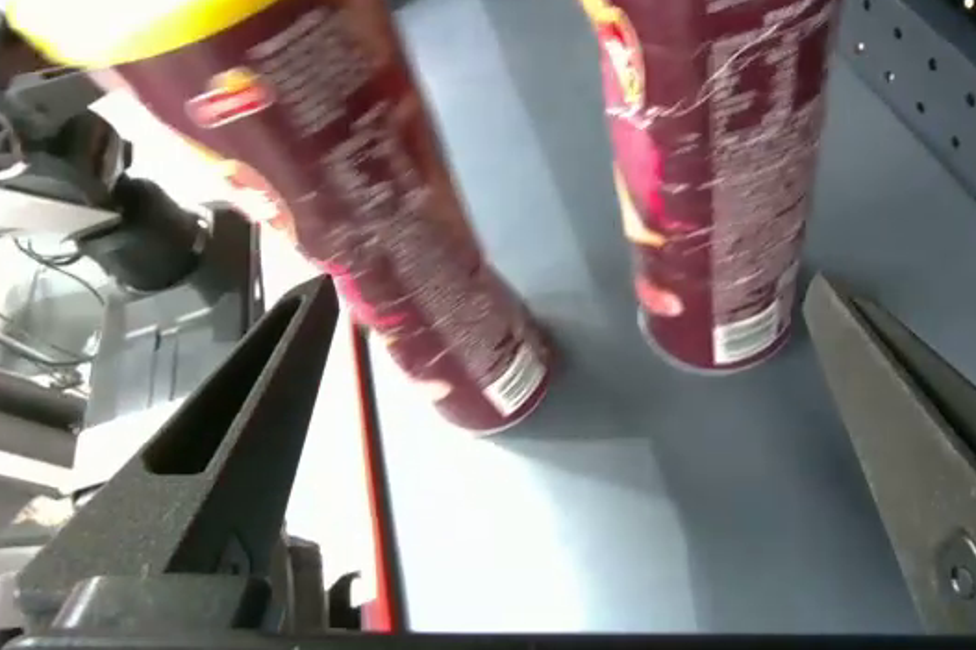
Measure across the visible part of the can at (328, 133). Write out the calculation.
Real size ~ 5.2 cm
Edge pixels: (254, 216), (402, 52)
Size in the image = sqrt((402 - 254)**2 + (216 - 52)**2) = 221 px
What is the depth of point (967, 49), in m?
0.238
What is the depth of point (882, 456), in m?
0.098
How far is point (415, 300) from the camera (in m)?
0.179
